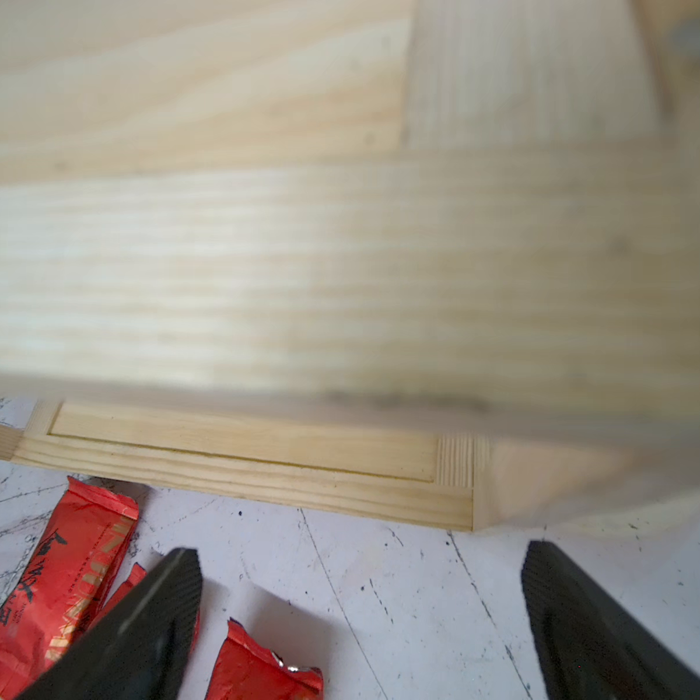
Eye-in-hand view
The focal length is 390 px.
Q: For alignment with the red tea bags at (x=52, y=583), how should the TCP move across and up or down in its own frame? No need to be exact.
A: Left by 0.17 m and down by 0.12 m.
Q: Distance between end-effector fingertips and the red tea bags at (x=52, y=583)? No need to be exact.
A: 0.23 m.
